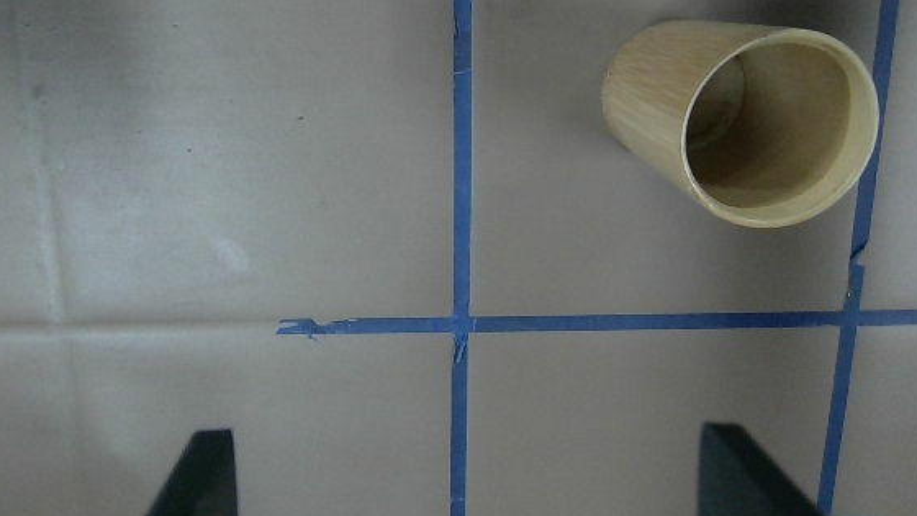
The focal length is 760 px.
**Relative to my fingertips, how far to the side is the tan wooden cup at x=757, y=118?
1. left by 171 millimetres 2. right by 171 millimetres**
2. right by 171 millimetres

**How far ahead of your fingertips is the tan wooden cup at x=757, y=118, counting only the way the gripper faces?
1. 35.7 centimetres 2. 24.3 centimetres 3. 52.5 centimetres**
2. 24.3 centimetres

